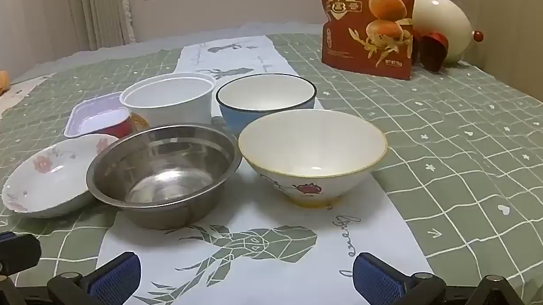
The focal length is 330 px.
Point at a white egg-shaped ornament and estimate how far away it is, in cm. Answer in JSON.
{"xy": [434, 13], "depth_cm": 65.6}
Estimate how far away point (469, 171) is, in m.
0.34
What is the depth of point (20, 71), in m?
1.48
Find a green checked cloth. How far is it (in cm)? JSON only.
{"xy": [486, 171], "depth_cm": 33.6}
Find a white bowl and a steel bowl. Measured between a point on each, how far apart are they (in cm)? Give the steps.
White bowl: at (315, 153), depth: about 38.1 cm
Steel bowl: at (166, 175), depth: about 38.6 cm
Difference in the image plane: about 17.9 cm
Depth difference = 38.6 - 38.1 = 0.5 cm
Total distance = sqrt(difference in the image plane^2 + depth difference^2) = sqrt(17.9^2 + 0.5^2) = 17.9 cm
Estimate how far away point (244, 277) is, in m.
0.26
